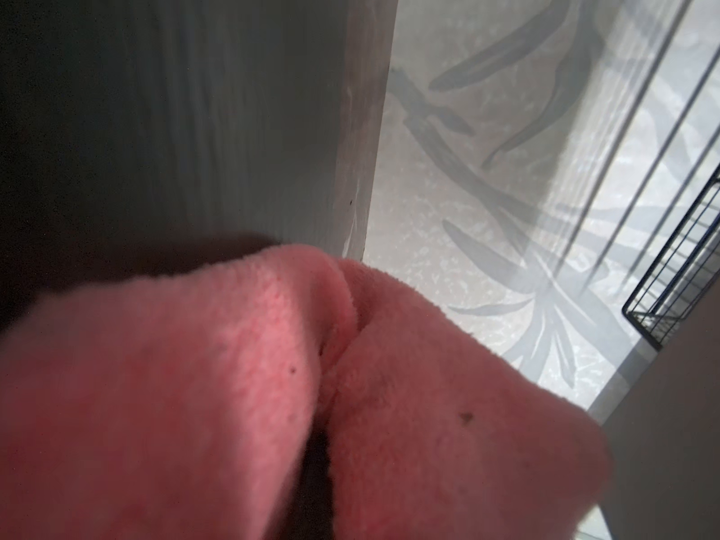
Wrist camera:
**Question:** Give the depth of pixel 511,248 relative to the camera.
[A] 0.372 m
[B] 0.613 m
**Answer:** [A] 0.372 m

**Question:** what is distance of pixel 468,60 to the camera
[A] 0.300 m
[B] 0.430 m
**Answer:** [A] 0.300 m

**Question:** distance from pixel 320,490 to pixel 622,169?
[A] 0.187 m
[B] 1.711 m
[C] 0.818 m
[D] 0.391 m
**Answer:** [D] 0.391 m

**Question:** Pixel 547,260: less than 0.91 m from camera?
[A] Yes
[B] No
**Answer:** [A] Yes

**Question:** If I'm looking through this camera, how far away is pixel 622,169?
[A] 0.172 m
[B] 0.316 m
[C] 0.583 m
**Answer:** [B] 0.316 m

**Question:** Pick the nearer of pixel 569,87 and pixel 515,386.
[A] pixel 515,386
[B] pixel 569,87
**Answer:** [A] pixel 515,386

